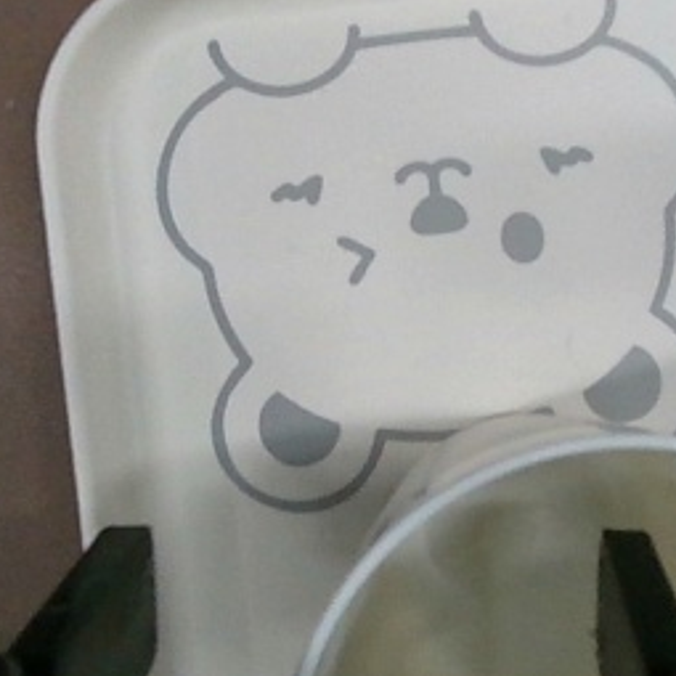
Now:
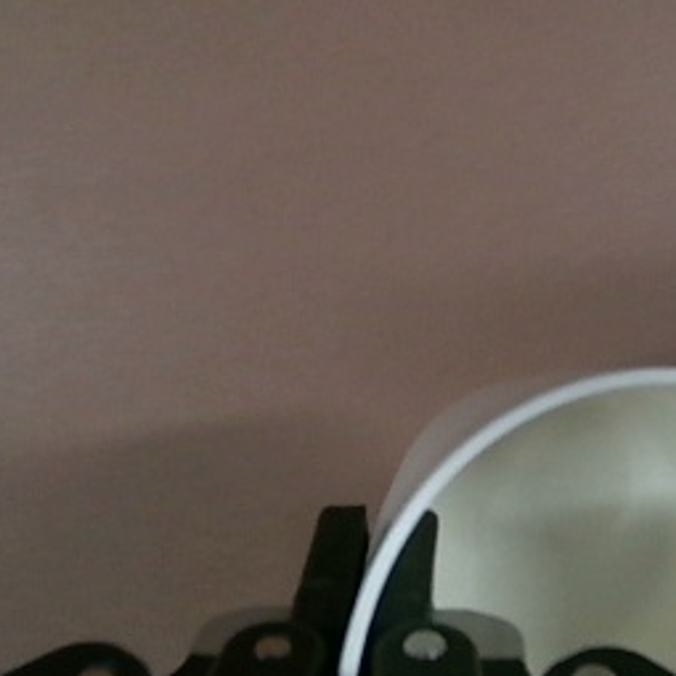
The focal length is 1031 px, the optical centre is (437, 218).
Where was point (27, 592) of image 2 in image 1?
out of view
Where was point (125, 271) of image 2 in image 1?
out of view
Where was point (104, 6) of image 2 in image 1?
out of view
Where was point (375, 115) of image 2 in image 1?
out of view
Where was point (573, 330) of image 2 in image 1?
out of view
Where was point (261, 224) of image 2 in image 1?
out of view
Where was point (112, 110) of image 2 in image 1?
out of view
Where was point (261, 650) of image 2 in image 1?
on the gripper
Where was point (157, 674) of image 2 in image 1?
on the gripper
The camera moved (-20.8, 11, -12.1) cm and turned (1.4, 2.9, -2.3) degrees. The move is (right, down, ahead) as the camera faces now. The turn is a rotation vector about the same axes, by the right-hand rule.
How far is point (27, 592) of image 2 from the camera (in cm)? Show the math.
Same point in image 1: out of view, so can't triangulate
Depth ≈ 27.7 cm
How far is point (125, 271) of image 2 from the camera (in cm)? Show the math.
Same point in image 1: out of view, so can't triangulate
Depth ≈ 28.6 cm
